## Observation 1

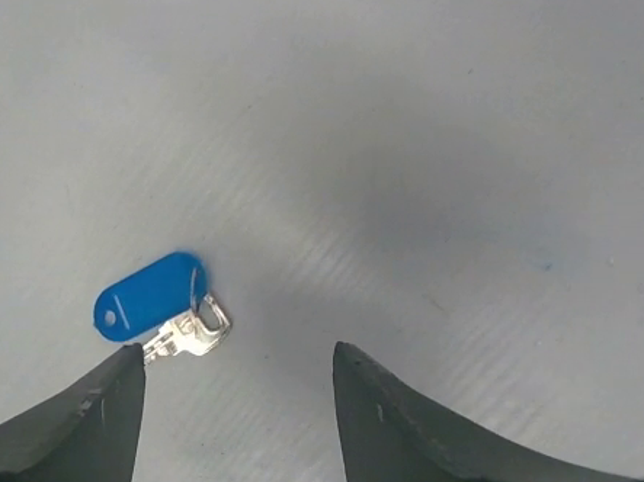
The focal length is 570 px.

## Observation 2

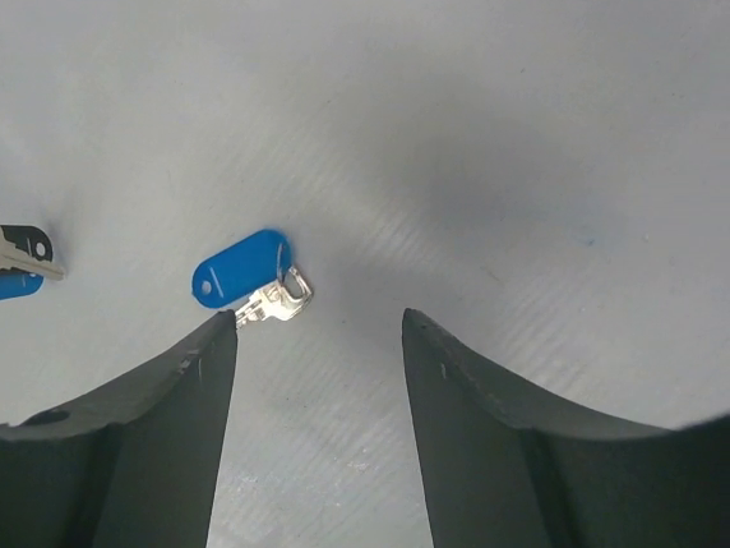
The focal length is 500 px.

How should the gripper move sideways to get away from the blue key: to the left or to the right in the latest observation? right
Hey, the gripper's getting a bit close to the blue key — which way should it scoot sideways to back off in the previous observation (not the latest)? right
